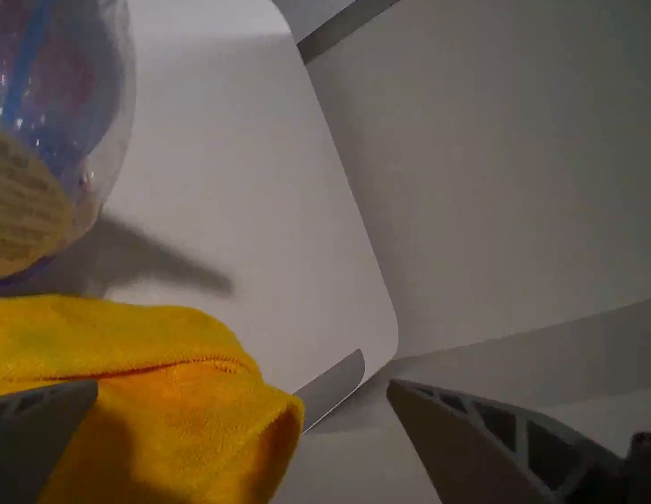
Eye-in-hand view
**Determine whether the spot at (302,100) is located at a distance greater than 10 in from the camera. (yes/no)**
Yes

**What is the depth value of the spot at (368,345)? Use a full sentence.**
From the lens, the spot at (368,345) is about 18 in away.

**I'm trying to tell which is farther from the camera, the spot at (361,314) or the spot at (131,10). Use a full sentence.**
Depth comparison of the spot at (361,314) and the spot at (131,10): the farther is the spot at (361,314).

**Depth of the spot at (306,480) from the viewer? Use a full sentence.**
The camera sees the spot at (306,480) at a depth of 13 in.

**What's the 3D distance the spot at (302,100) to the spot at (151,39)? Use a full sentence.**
The actual distance between the spot at (302,100) and the spot at (151,39) is close to 8 in.

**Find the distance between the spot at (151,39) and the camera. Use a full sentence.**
The estimated depth of the spot at (151,39) from the camera is 13 in.

